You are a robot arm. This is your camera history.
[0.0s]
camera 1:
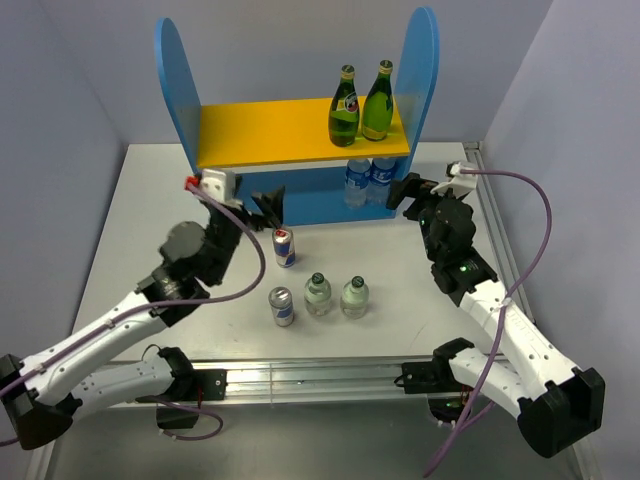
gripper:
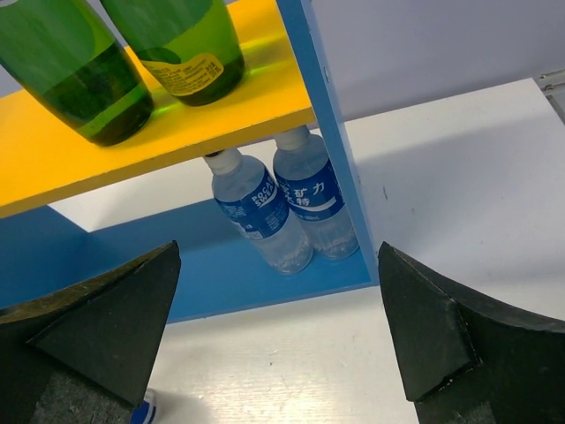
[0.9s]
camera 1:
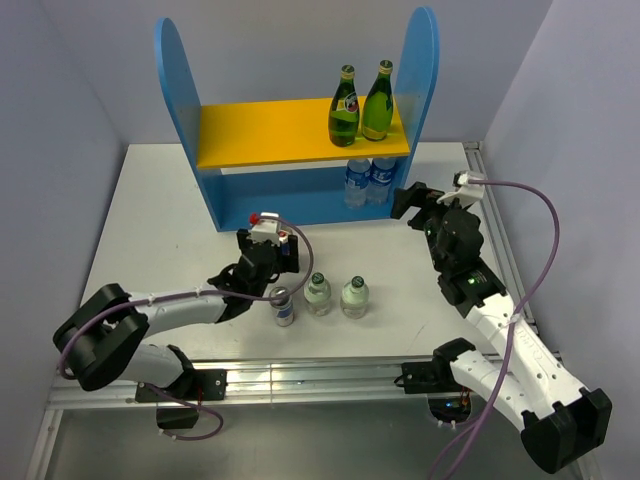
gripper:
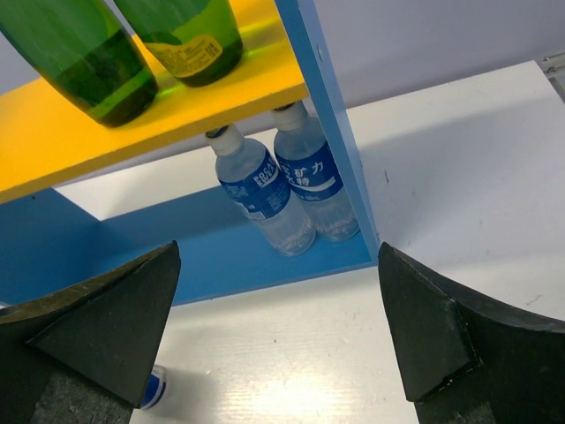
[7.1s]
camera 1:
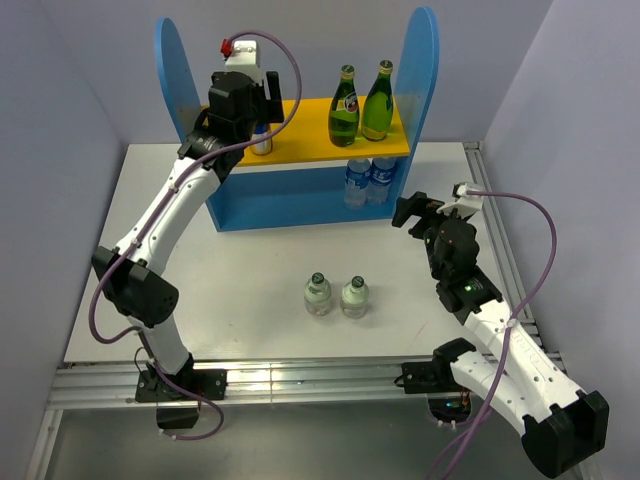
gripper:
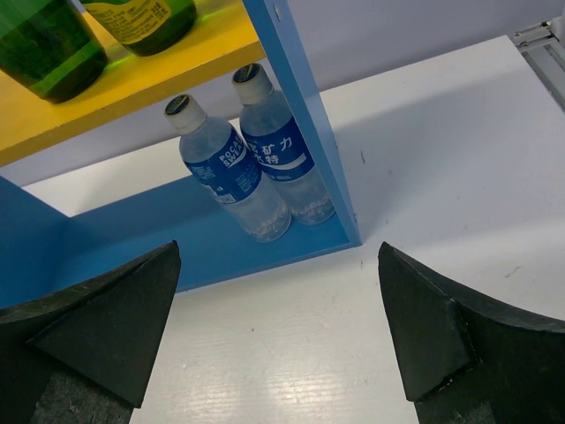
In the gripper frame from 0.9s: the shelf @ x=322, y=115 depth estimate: 24.0 cm
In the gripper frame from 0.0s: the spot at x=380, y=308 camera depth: 40.1 cm
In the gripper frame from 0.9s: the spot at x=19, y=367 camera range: 6.4 cm
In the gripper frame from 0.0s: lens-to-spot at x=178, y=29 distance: 20.6 cm
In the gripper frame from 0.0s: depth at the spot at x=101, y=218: 66.4 cm
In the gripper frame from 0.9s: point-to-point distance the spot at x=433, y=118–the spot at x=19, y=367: 56.2 cm
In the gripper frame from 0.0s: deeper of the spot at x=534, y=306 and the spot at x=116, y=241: the spot at x=116, y=241
